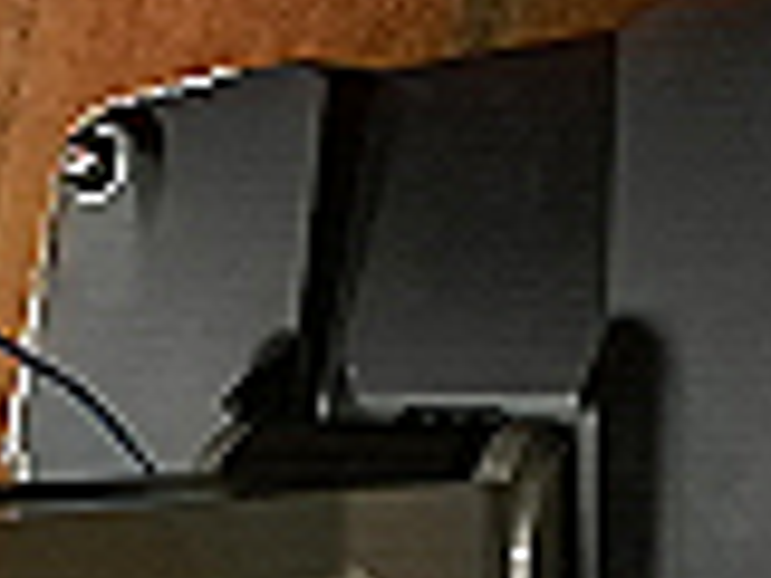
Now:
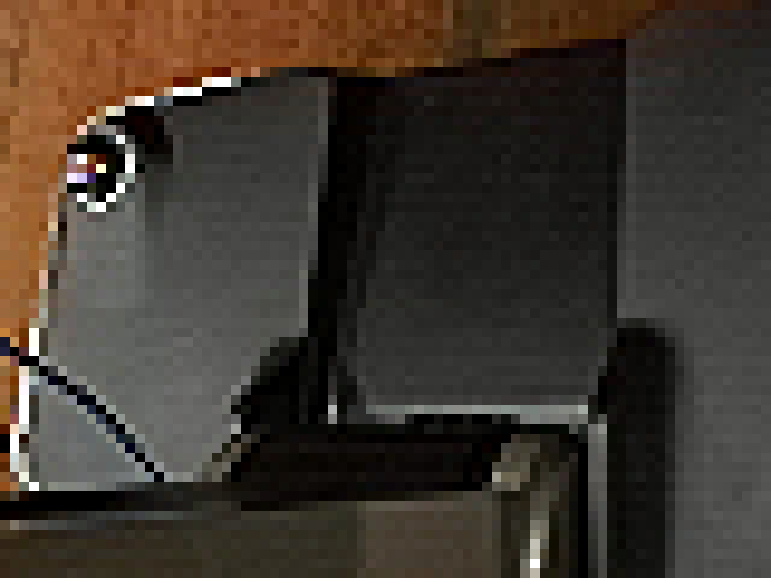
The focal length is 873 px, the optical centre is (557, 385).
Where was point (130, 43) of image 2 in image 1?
[140, 12]
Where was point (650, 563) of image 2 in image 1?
[628, 553]
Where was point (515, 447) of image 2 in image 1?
[505, 438]
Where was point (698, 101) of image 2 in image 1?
[698, 95]
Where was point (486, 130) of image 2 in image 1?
[488, 115]
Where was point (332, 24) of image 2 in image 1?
[342, 2]
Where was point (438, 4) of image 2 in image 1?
out of view
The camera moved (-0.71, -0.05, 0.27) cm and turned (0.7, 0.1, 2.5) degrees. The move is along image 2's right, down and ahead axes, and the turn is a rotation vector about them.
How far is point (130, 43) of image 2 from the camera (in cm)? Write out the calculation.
Same point in image 1: (140, 12)
Lens distortion: small
With the camera's turn undone = (140, 12) rotated by (-0.7, -0.1, -2.5) degrees = (125, 43)
Disparity in x = 125 - 130 = -5 px, too small to triangulate
Depth by eye ≈ 96.5 cm
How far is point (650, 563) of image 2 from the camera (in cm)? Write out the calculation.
Same point in image 1: (628, 553)
Lens distortion: small
With the camera's turn undone = (628, 553) rotated by (-0.7, -0.1, -2.5) degrees = (634, 561)
Disparity in x = 634 - 650 = -16 px
Pixels from centre = 634 - 557 = 77 px
Depth = (focal length × move right - pixels from centre × move ahead) / disparity = (873 × (-0.71) - 77 × 0.27) / (-16) = (-619.83 - 20.79) / (-16) = -640.62 / (-16) = 40.0 cm
